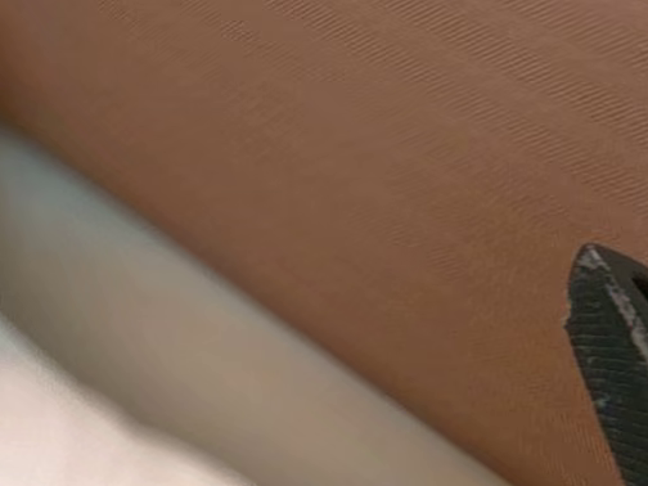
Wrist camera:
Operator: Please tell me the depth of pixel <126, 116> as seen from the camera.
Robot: 57.4 cm
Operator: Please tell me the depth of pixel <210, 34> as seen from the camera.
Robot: 52.3 cm
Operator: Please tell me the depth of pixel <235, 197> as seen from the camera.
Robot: 55.4 cm
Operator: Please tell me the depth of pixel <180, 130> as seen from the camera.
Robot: 55.6 cm
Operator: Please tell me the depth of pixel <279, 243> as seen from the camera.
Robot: 55.1 cm
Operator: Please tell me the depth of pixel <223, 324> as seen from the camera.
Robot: 60.0 cm
